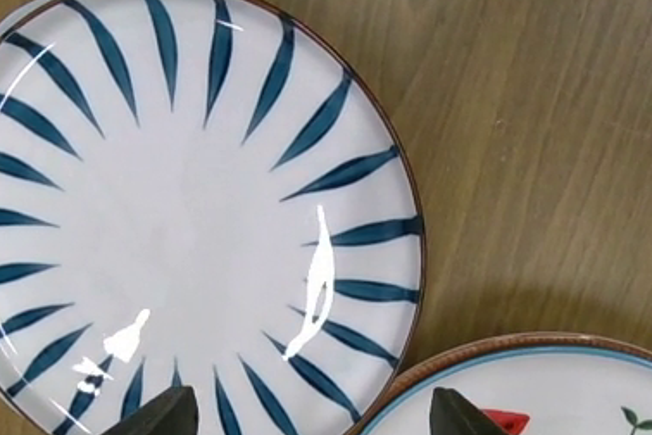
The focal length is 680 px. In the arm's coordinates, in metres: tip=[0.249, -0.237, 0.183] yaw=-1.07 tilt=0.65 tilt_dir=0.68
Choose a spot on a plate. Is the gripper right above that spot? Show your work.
Plate: pixel (169, 195)
Where the gripper would land: (366, 292)
Gap right in the image ~ -0.080 m
Gap up in the image ~ 0.037 m
Image right, in the arm's axes = (cos(yaw), sin(yaw)) = (cos(-1.07), sin(-1.07)) = (0.480, -0.877)
Image up, in the arm's axes = (-sin(yaw), cos(yaw)) = (0.877, 0.480)
Move = gap right * image right + gap up * image up = -0.080 * (0.480, -0.877) + 0.037 * (0.877, 0.480) = (-0.006, 0.088) m
New position = tip + move = (0.249, -0.237) + (-0.006, 0.088) = (0.243, -0.149) m
Distance to move = sqrt((-0.006)**2 + 0.088**2) = 0.088 m
Lined up (within 0.02 m)? 0.088 >= 0.02, so no
